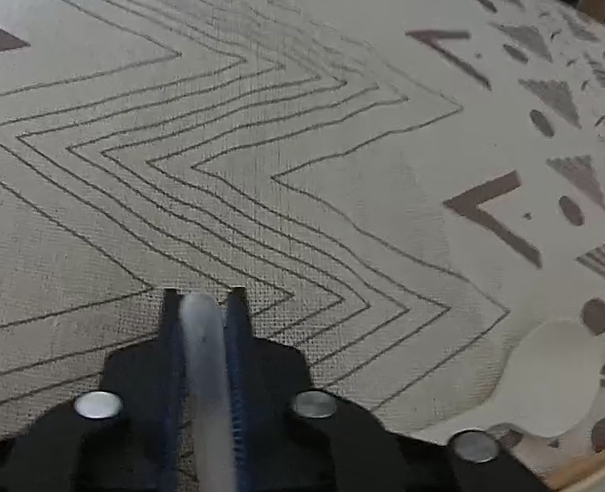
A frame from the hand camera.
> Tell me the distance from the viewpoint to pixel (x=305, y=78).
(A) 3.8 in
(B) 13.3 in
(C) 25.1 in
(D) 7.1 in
D
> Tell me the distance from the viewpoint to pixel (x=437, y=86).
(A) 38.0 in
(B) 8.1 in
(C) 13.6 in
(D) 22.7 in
B
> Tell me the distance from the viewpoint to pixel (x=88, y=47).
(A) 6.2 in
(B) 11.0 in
A
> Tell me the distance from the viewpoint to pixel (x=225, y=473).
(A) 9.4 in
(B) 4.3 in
B
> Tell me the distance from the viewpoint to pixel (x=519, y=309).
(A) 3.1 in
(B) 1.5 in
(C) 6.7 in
C
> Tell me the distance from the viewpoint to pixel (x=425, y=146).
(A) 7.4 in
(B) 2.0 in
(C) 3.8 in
A
